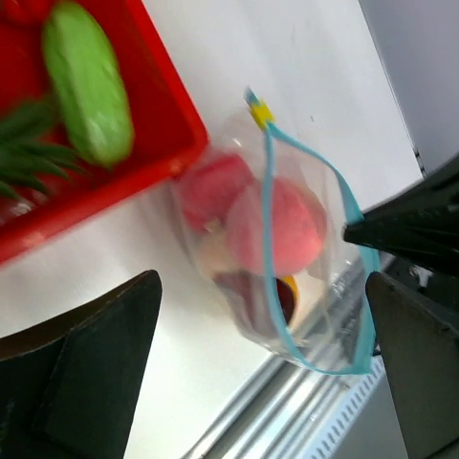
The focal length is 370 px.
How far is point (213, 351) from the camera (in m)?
0.38
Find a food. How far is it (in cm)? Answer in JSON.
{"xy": [76, 50], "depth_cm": 26.5}
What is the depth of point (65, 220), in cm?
22.6
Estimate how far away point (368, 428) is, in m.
0.52
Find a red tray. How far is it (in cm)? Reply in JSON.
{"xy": [5, 74], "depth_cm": 26.8}
